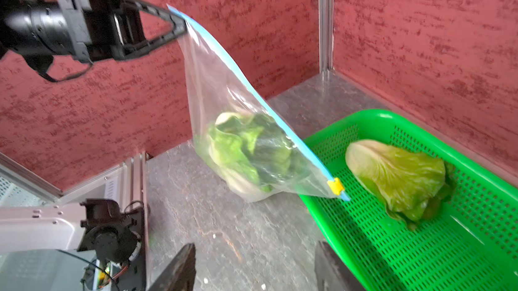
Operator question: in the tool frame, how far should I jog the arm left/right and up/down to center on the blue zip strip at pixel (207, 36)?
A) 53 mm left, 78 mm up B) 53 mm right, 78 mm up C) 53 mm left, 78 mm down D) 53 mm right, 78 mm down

A) 53 mm left, 78 mm up

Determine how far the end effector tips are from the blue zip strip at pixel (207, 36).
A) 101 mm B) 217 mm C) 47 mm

B) 217 mm

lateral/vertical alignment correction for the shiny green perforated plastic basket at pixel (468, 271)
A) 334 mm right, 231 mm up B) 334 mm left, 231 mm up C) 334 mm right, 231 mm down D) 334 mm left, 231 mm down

C) 334 mm right, 231 mm down

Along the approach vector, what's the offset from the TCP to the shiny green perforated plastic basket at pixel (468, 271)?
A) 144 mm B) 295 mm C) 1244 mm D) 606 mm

A) 144 mm

